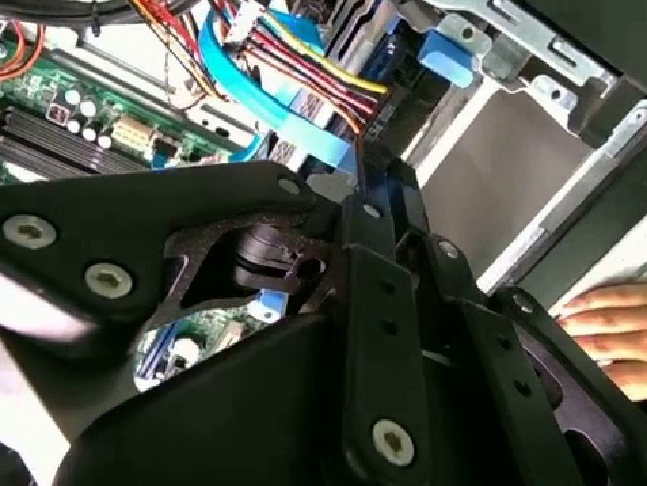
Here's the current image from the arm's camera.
Of the spot at pixel (356, 57) and the spot at pixel (14, 306), the one sitting further away is the spot at pixel (356, 57).
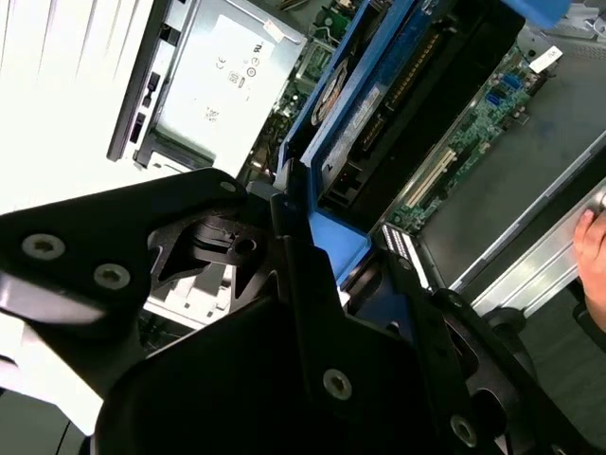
Of the spot at pixel (571, 25) and the spot at pixel (91, 145), the one sitting further away is the spot at pixel (91, 145).
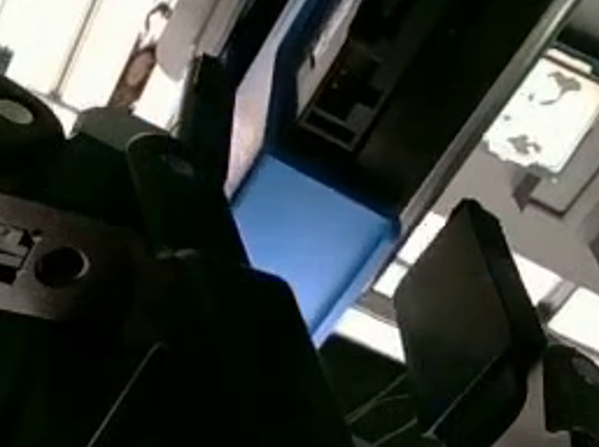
Of the spot at pixel (558, 273) and the spot at pixel (409, 77), the one sitting further away is the spot at pixel (558, 273).
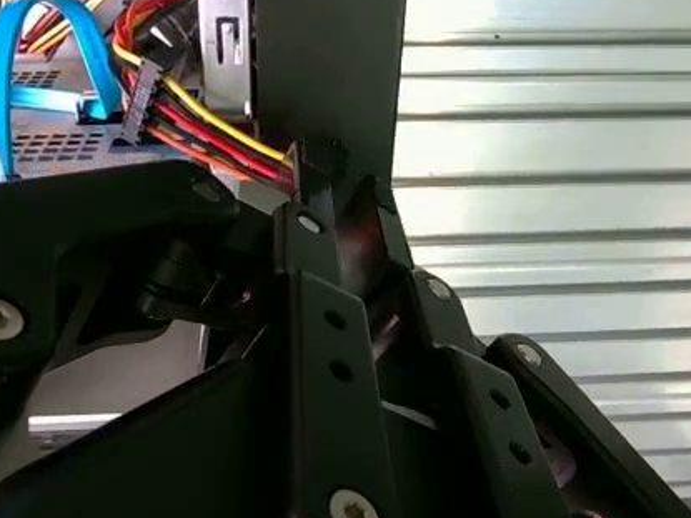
Of the spot at pixel (27, 55) and the spot at pixel (556, 57), the one sitting further away is the spot at pixel (556, 57).
